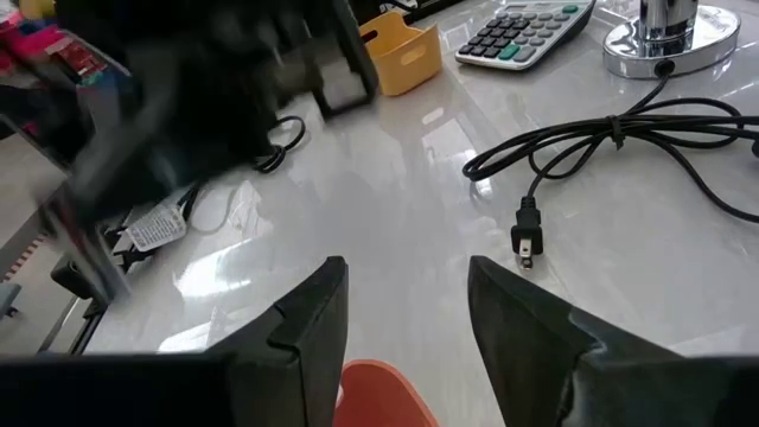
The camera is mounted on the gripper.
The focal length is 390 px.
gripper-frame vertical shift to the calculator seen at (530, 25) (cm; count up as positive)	+10.2
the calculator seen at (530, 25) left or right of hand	right
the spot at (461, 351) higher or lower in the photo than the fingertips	lower
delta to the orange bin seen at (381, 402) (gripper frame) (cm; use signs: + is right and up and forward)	(-1.0, -9.4, +4.6)
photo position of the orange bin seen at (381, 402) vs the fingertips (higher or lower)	lower
